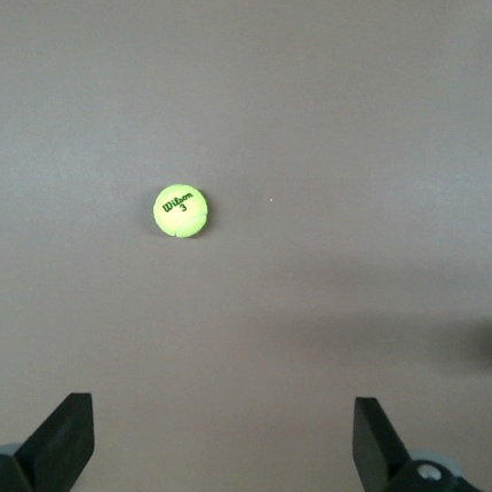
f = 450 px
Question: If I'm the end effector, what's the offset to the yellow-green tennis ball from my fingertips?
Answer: 0.078 meters to the left, 0.087 meters up, 0.398 meters forward

